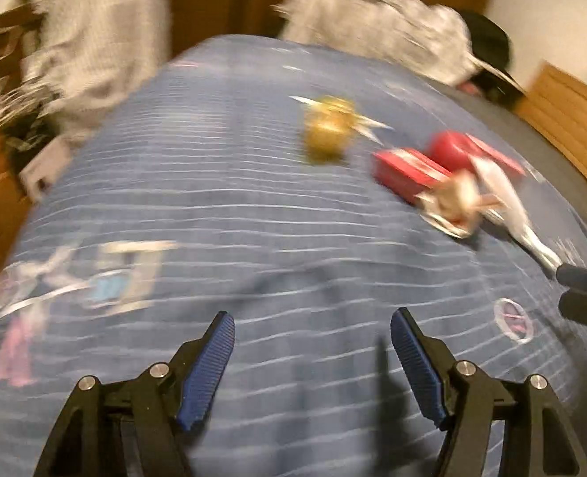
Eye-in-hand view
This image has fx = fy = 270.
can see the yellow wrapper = yep
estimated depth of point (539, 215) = 13.2 inches
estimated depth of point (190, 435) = 3.3 inches
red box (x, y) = (409, 173)
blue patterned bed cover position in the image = (231, 204)
